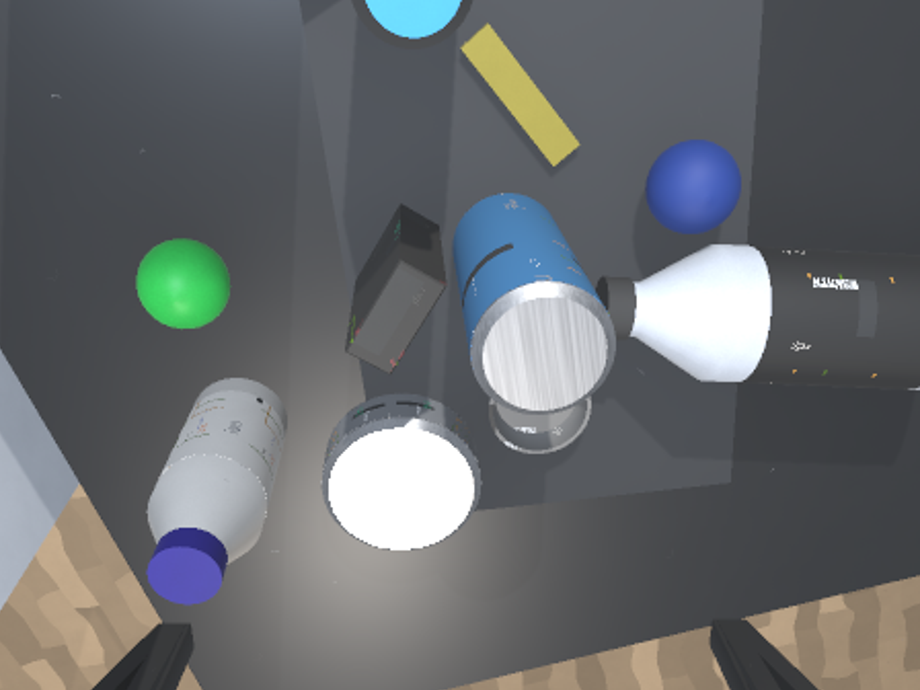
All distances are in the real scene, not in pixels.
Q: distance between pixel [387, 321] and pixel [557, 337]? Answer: 7.8 centimetres
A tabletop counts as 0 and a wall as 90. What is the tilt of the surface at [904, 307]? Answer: 33 degrees
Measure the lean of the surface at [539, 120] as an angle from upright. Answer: 90 degrees
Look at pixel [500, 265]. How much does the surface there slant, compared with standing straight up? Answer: 0 degrees
